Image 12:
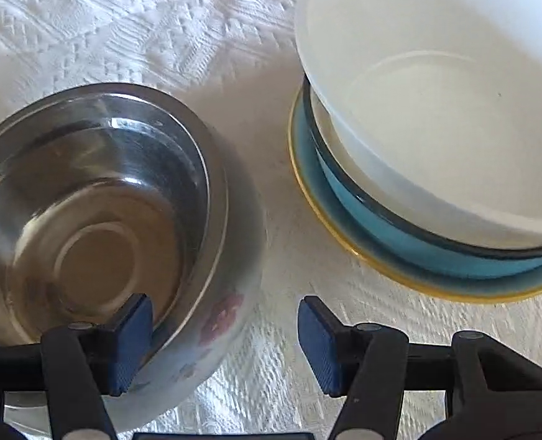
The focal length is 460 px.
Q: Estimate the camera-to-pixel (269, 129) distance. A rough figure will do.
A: Pixel (269, 129) sits about 276 mm away.
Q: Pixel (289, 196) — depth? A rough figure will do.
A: Somewhere near 248 mm.
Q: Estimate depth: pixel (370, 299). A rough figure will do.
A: 211 mm from the camera.
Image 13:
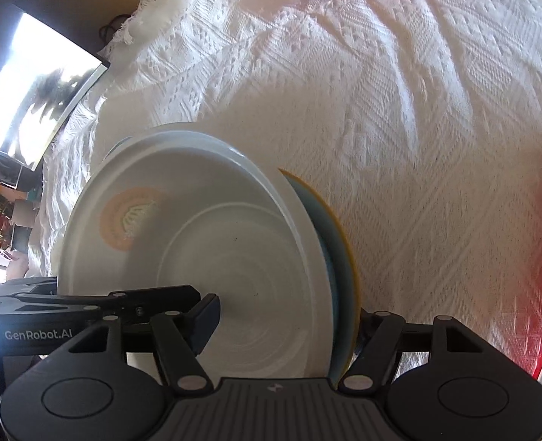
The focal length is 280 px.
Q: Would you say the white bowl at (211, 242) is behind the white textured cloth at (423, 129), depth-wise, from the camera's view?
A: No.
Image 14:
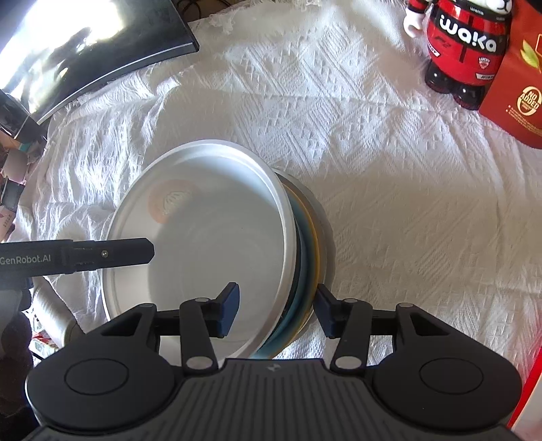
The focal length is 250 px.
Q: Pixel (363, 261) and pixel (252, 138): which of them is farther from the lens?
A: Pixel (252, 138).
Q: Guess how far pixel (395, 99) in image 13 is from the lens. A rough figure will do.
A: Maybe 174 mm.
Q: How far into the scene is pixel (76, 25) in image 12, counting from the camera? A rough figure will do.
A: It's about 356 mm away.
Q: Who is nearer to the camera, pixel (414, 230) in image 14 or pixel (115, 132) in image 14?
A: Closer: pixel (414, 230) in image 14
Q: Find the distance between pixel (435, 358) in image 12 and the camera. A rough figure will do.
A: 86 mm from the camera.
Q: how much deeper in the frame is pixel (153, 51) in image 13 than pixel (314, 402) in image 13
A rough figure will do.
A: Around 312 mm, I think.
